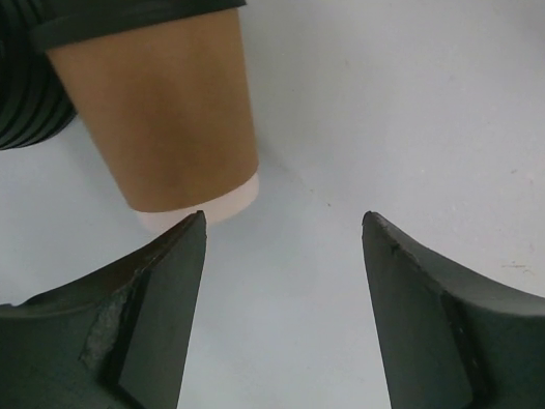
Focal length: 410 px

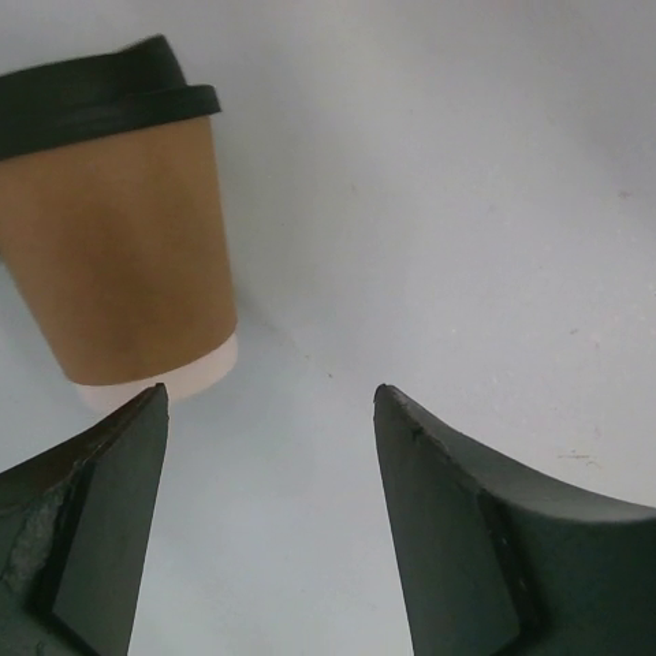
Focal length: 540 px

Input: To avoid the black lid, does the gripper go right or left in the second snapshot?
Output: right
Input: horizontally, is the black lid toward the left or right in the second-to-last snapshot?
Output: left
